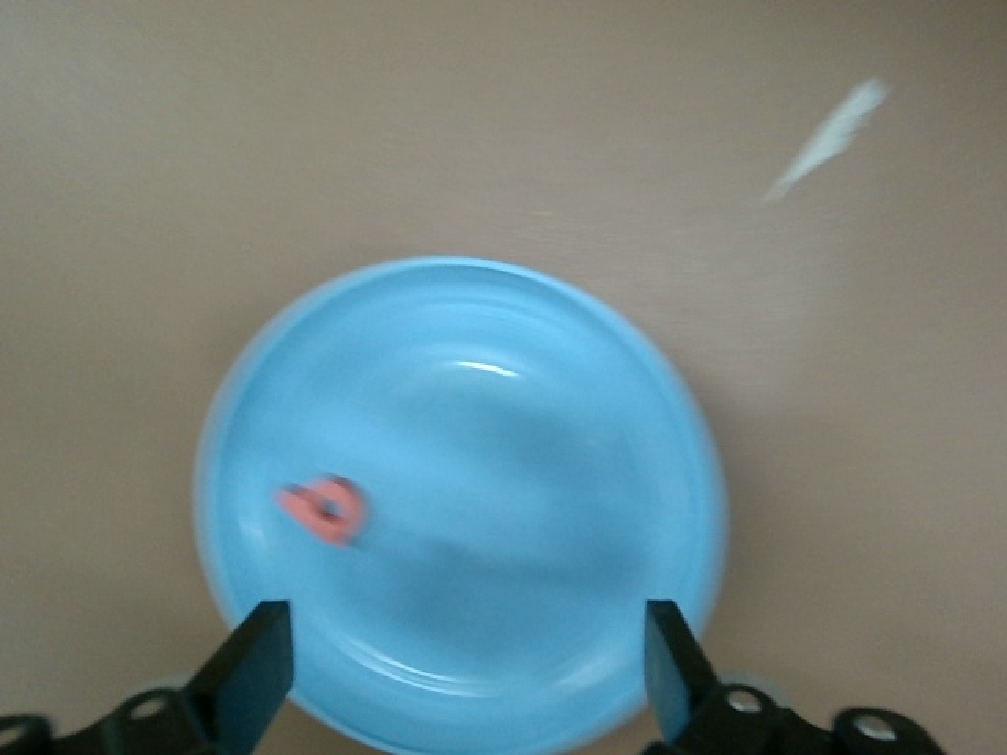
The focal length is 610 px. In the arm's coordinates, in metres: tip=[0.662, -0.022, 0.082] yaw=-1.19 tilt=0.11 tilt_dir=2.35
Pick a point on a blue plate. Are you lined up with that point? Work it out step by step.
Blue plate: pixel (521, 442)
Where the gripper would land: (504, 509)
Error right in the picture ≈ 0.007 m
Error up in the picture ≈ 0.027 m
Picture right, in the arm's axes = (cos(yaw), sin(yaw)) = (cos(-1.19), sin(-1.19)) = (0.372, -0.928)
Picture up, in the arm's axes = (-sin(yaw), cos(yaw)) = (0.928, 0.372)
Move = error right · picture right + error up · picture up = 0.007 · (0.372, -0.928) + 0.027 · (0.928, 0.372) = (0.028, 0.004) m
Target = tip + move = (0.662, -0.022) + (0.028, 0.004) = (0.690, -0.018) m
Length of the move = √(0.028² + 0.004²) = 0.028 m
Lined up (within 0.02 m)? 0.028 ≥ 0.02, so no
